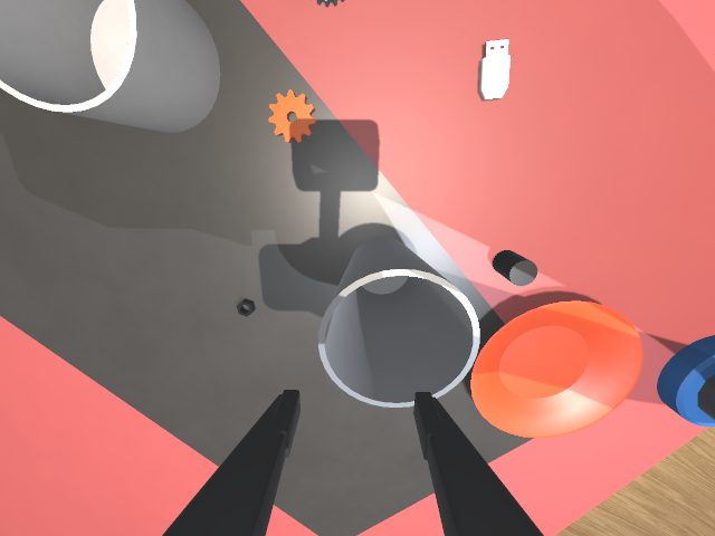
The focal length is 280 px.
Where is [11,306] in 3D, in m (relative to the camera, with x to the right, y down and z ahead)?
(-0.309, 0.034, 0.251)

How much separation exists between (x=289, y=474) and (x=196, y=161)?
33.3 centimetres

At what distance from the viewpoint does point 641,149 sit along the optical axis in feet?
0.667

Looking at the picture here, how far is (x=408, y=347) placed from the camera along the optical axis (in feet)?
0.572

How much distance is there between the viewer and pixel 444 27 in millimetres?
181

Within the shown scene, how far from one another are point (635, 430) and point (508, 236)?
0.263 meters

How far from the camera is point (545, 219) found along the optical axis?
221 mm

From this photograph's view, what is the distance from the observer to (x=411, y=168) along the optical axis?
209 mm

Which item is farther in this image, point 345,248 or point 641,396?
point 641,396

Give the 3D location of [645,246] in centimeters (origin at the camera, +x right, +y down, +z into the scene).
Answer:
(23.2, -1.8, 22.7)

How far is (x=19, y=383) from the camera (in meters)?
0.280

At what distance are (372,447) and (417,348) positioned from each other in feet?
0.644

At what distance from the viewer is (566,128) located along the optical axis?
0.655 feet

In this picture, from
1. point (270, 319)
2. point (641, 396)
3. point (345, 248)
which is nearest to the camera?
point (345, 248)

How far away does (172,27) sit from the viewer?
0.142 m

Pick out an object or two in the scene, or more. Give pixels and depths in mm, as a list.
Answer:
- plug (494, 69): 182 mm
- gear (285, 113): 192 mm
- plate (556, 369): 261 mm
- cup (397, 327): 195 mm
- nut (242, 309): 246 mm
- cap (515, 268): 205 mm

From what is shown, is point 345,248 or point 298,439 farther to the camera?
point 298,439

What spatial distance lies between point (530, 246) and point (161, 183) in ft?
0.964
